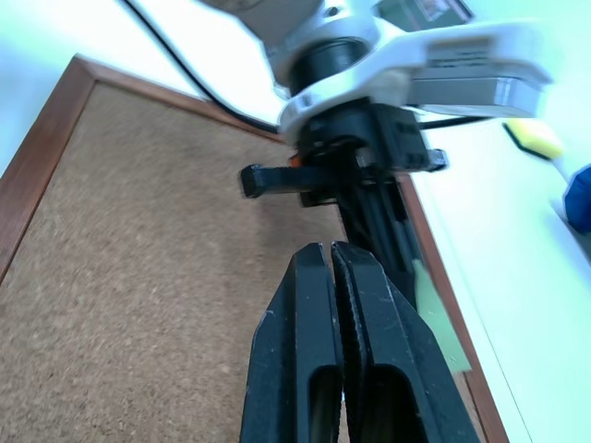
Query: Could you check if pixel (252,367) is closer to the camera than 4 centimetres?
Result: no
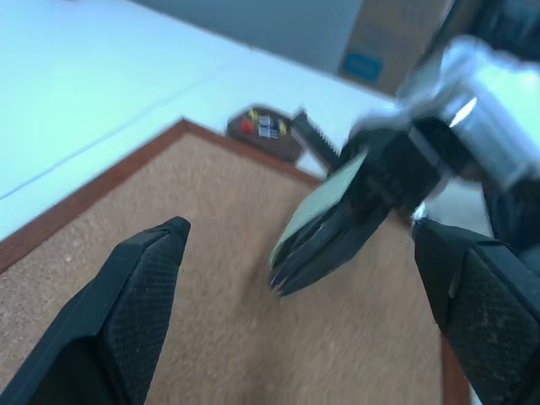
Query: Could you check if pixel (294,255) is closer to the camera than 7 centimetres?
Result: no
